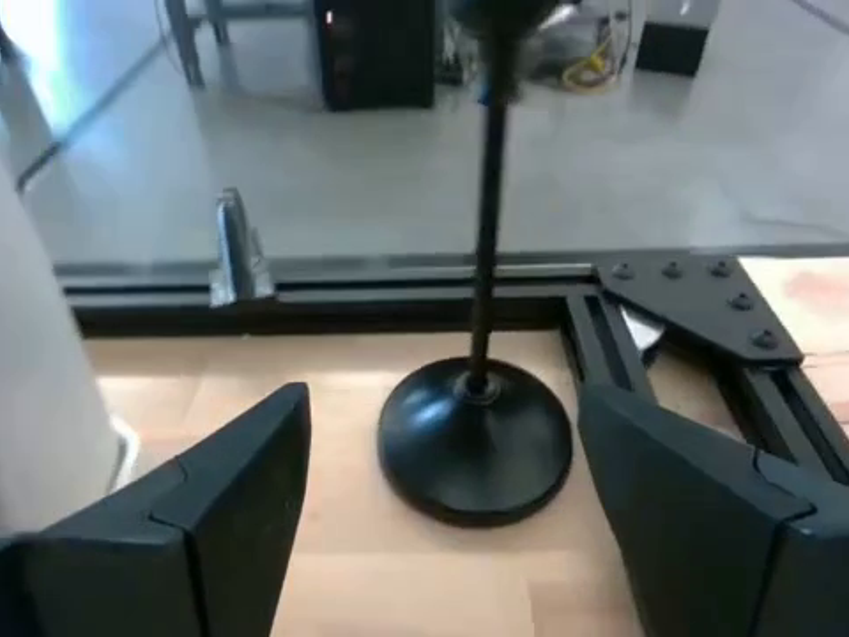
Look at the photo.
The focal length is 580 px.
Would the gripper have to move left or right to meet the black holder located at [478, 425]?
right
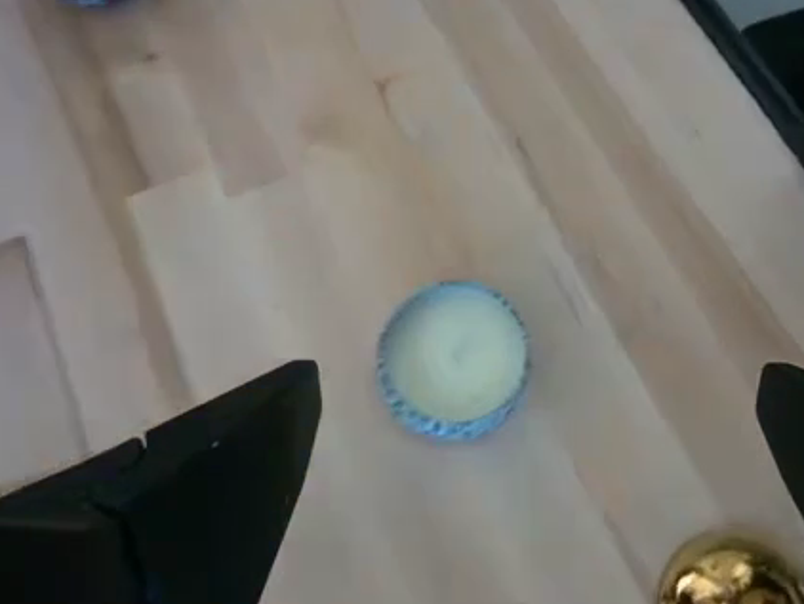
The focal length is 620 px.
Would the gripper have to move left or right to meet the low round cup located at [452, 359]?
left
